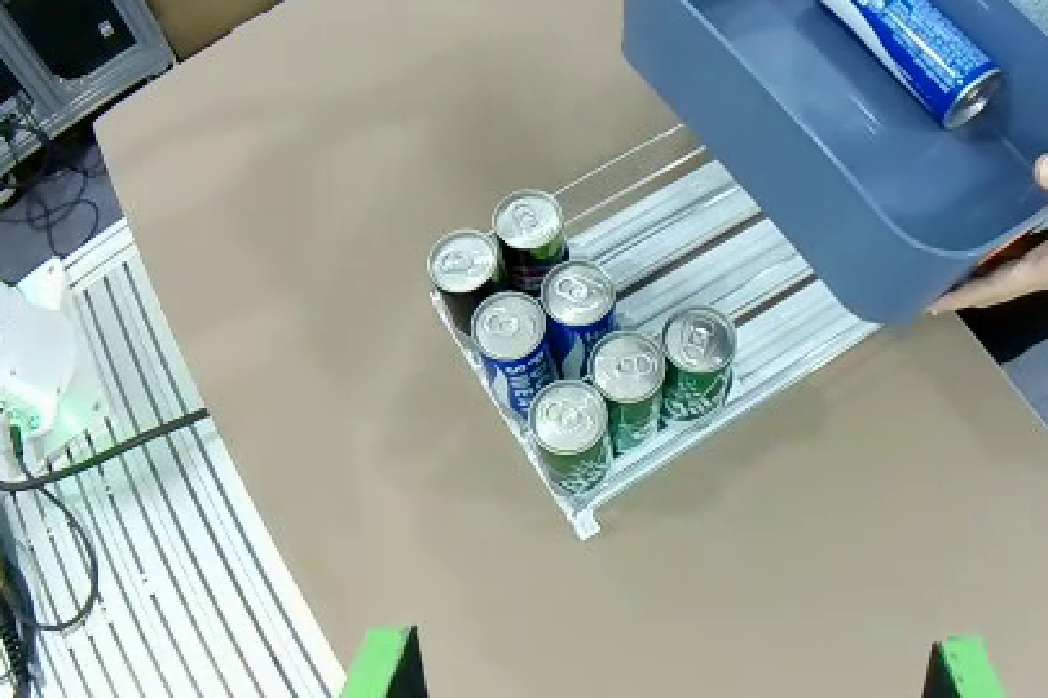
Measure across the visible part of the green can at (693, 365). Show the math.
True span ≈ 4.3 cm
Endpoints: (666, 365), (731, 365)
Apparent span = 731 - 666 = 65 px
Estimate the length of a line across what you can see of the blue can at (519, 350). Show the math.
True span ≈ 4.4 cm
Endpoints: (484, 363), (545, 342)
Apparent span = √((545 - 484)² + (363 - 342)²) = 65 px
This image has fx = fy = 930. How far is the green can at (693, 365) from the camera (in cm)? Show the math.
Distance from the camera = focal length × true span / apparent span = 930 × 4.3 / 65 = 61.5 cm
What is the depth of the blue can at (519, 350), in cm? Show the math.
Distance from the camera = focal length × true span / apparent span = 930 × 4.4 / 65 = 63.0 cm
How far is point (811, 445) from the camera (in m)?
0.747
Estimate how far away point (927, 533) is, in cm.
72.2
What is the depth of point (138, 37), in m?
1.707
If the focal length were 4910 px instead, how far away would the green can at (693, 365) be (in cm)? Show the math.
Distance from the camera = focal length × true span / apparent span = 4910 × 4.3 / 65 = 324.8 cm
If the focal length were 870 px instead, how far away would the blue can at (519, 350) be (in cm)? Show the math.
Distance from the camera = focal length × true span / apparent span = 870 × 4.4 / 65 = 58.9 cm
